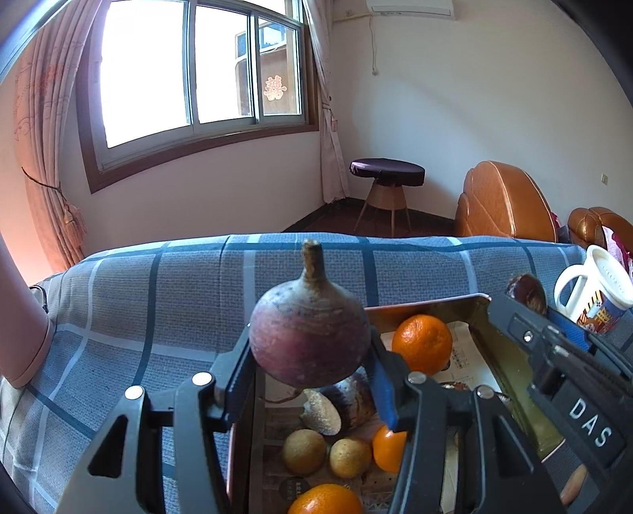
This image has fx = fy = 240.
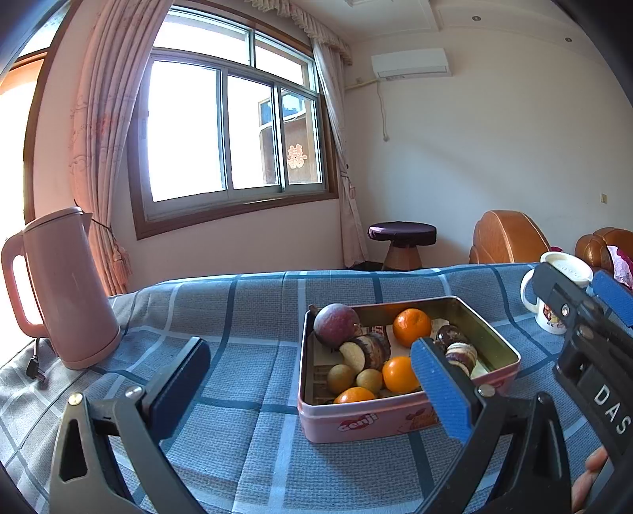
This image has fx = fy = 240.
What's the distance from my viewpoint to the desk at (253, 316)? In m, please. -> Around 0.326 m
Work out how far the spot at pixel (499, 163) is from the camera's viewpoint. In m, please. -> Around 1.596 m
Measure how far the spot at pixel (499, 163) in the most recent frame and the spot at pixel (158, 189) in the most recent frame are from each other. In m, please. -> Around 2.709 m
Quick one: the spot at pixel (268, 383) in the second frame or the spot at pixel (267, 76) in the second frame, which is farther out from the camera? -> The spot at pixel (267, 76) in the second frame
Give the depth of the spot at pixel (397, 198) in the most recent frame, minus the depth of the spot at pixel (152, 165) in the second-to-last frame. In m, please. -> 1.454 m
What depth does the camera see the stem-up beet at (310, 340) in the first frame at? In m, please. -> Around 0.082 m
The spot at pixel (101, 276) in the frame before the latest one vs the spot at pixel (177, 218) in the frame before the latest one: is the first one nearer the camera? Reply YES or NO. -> YES
